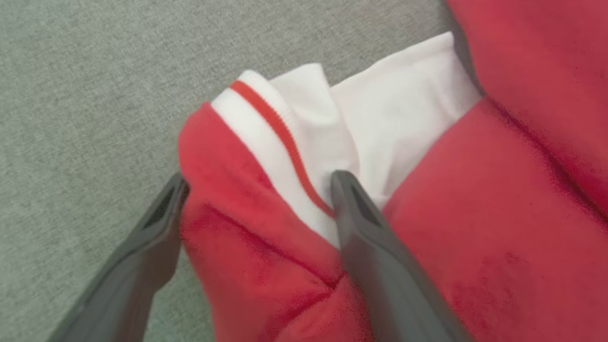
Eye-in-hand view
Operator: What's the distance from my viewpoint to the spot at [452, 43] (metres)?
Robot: 0.151 metres
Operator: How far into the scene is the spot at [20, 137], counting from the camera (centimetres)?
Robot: 11.4 centimetres
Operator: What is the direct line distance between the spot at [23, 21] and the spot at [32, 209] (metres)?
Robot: 0.094 metres
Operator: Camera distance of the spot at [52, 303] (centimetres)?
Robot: 9.7 centimetres
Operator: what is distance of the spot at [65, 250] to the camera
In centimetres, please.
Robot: 10.3 centimetres
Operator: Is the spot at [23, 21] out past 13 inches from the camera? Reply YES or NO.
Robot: NO
